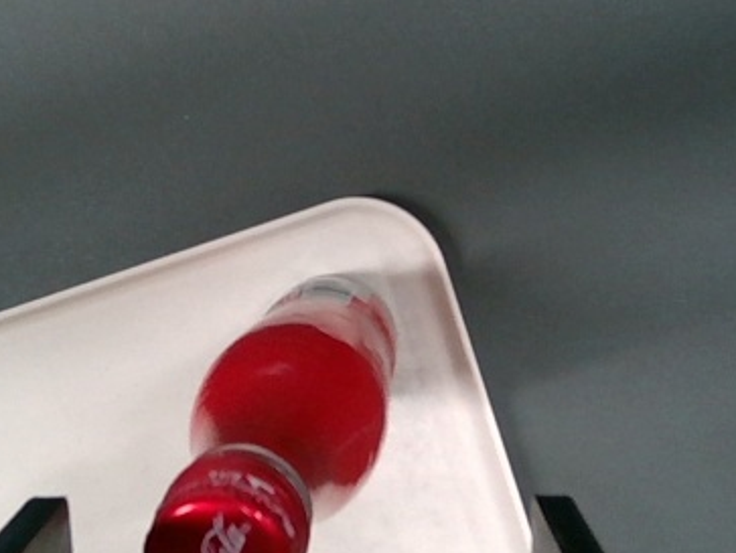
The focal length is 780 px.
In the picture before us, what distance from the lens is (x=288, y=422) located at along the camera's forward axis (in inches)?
7.19

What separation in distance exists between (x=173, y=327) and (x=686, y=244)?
0.202m

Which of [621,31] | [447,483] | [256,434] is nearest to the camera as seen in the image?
[256,434]

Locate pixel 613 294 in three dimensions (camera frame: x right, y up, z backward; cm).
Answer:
(9.4, -0.7, -30.4)

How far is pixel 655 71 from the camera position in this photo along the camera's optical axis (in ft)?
0.964

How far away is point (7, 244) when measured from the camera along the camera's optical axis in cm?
30.9

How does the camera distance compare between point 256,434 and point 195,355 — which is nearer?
point 256,434

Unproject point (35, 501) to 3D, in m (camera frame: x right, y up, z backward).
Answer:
(-0.059, -0.040, -0.137)

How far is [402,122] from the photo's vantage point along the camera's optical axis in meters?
0.299

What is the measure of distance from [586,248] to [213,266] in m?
0.145

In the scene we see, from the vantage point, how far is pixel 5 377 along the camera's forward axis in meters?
0.316

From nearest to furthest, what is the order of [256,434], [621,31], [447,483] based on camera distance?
[256,434] < [621,31] < [447,483]

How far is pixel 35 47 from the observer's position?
300mm

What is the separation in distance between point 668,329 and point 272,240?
156 millimetres

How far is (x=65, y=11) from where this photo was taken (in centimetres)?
29.8

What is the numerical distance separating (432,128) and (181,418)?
152mm

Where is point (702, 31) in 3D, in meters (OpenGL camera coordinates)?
(0.125, 0.092, -0.292)

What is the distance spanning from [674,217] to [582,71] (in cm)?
6.6

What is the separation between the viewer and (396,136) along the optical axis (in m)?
0.300

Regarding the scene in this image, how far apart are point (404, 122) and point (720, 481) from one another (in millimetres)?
186

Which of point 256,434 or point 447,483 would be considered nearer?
point 256,434

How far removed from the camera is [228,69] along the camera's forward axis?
0.299 m

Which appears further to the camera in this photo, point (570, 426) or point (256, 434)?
point (570, 426)
